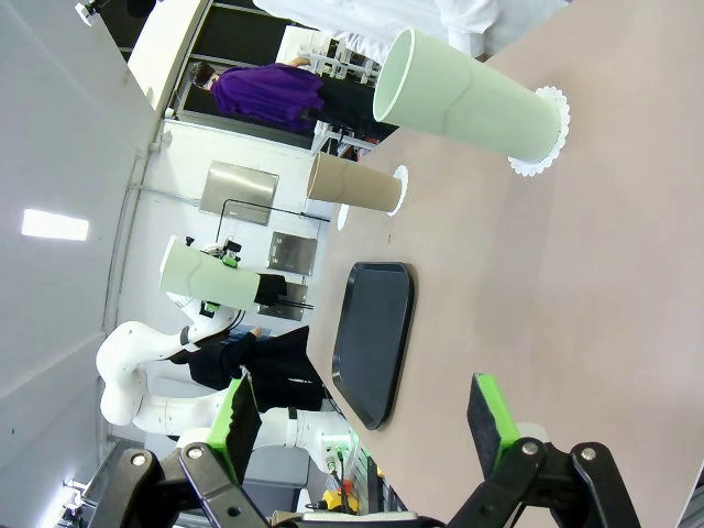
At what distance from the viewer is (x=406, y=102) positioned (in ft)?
0.93

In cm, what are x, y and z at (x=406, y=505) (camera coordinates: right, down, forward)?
(6.5, 29.2, 44.6)

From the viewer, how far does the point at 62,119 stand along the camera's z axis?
2173 millimetres

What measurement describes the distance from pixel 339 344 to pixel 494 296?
0.53 meters

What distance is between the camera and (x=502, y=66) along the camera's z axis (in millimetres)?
425

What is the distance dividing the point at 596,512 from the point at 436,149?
0.57m

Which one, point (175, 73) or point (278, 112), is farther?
point (175, 73)

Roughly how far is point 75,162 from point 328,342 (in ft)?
9.53

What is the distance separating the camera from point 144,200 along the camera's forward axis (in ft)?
13.70

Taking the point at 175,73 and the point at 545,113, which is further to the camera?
the point at 175,73

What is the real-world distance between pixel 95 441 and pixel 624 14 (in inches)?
205.18

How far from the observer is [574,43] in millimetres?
298

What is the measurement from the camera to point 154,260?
4.17 meters

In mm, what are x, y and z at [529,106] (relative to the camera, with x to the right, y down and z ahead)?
(151, -147, 301)

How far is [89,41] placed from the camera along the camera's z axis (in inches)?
83.62

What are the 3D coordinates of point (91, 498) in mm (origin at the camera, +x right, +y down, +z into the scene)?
(-2688, 2279, 2963)

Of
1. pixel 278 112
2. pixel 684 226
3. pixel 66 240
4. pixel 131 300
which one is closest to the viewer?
pixel 684 226

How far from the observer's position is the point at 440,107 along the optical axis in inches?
11.35

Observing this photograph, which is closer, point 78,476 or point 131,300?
point 78,476

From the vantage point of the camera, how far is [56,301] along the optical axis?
2.67 meters

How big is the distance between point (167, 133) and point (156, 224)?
1.13m

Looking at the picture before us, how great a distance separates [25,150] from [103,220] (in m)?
1.68

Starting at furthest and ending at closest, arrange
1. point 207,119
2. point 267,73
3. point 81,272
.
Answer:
point 207,119
point 81,272
point 267,73
